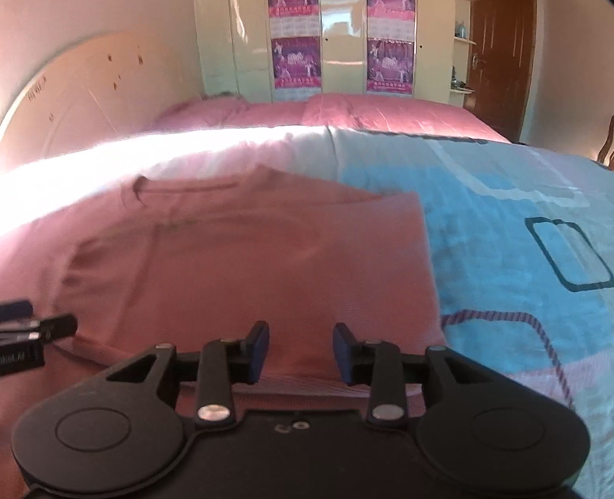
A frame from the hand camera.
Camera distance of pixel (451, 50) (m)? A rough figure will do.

~1.9 m

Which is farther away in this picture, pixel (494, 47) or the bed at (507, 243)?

pixel (494, 47)

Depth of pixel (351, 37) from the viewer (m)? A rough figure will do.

~1.9 m

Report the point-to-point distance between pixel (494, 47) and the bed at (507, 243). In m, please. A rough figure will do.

~3.3 m

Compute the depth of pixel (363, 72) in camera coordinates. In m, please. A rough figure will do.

~2.1 m

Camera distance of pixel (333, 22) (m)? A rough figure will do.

~1.8 m

